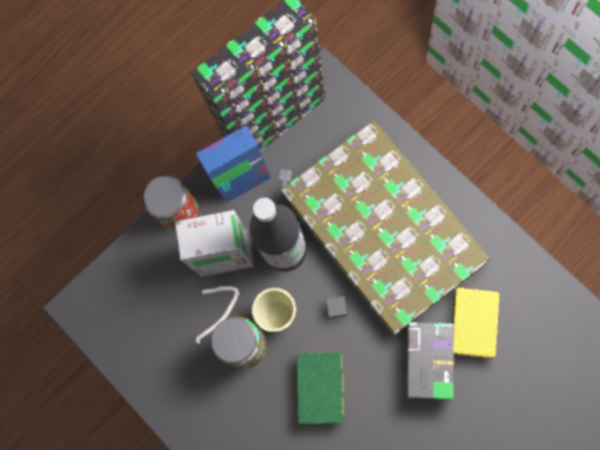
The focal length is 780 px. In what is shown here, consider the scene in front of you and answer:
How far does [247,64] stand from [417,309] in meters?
0.488

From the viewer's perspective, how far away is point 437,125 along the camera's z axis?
2.078 meters

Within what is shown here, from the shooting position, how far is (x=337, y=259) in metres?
1.331

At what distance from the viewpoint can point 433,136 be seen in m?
2.072

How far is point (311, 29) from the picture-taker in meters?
1.180

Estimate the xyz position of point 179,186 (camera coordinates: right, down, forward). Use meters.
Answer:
(-0.203, -0.065, 1.325)

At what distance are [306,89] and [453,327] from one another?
47.8 cm

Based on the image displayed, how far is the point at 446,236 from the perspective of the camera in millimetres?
1325

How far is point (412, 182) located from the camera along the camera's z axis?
1.352 metres

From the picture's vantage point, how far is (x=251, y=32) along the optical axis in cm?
116.4

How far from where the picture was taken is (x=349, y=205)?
1.351m

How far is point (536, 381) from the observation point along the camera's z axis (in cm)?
130.9

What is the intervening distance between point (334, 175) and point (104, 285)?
45.6cm

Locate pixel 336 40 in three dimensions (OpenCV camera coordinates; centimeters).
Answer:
(9.9, -50.7, 215.8)

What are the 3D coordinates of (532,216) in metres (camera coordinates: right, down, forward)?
(0.599, -0.022, 2.000)
